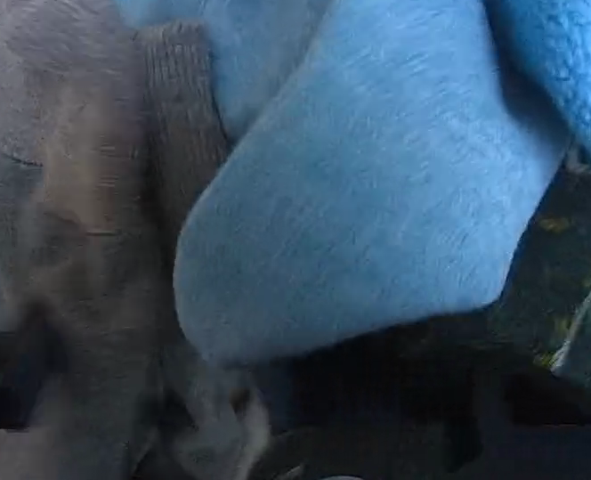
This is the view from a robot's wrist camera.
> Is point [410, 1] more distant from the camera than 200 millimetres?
no
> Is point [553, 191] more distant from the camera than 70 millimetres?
yes
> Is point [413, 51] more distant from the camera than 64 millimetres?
yes
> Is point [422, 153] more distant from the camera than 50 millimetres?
yes
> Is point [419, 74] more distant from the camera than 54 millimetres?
yes
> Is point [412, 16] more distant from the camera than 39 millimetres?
yes
